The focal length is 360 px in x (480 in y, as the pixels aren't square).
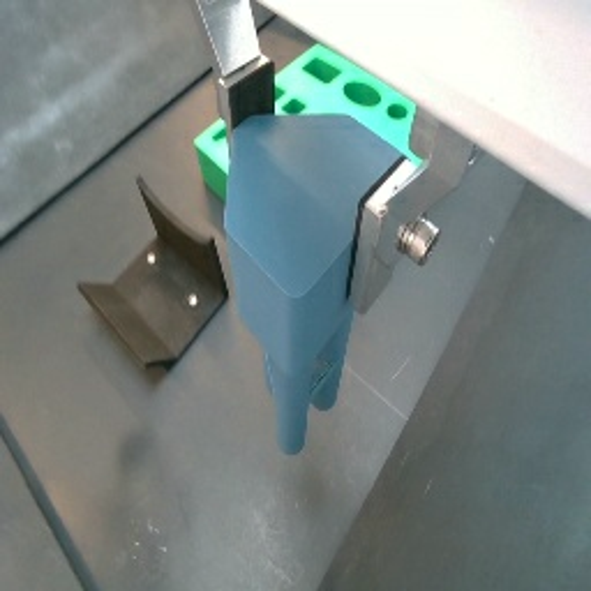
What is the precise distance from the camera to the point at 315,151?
4.78 inches

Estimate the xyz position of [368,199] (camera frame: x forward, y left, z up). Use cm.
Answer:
(10.7, -2.3, 2.1)

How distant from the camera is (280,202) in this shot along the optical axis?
4.39 inches

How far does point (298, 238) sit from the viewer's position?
10.6 cm

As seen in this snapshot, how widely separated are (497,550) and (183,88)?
0.607 m

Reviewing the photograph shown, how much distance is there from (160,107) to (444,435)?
535 millimetres

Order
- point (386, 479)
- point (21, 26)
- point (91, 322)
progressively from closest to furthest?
point (386, 479) → point (91, 322) → point (21, 26)

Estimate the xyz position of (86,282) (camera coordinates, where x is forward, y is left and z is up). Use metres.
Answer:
(0.388, 0.219, 0.010)

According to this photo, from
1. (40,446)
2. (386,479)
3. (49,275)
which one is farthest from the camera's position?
(49,275)

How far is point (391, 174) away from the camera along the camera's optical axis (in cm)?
11.5

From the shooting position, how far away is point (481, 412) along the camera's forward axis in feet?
0.876

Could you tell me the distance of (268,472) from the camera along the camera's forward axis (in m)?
0.317

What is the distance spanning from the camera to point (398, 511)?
0.859 feet

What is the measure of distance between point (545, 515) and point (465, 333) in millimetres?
161

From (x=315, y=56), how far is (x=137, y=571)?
0.515m

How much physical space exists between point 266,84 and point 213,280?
0.271 m

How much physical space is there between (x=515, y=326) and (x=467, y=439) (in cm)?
9.3

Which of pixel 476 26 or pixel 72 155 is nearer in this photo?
pixel 476 26

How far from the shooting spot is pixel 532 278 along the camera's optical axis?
0.324m

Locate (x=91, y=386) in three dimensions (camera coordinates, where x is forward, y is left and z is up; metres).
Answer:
(0.368, 0.203, -0.070)

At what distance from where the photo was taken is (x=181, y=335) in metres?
0.379

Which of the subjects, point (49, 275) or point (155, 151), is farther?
point (155, 151)

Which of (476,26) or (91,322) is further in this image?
(91,322)
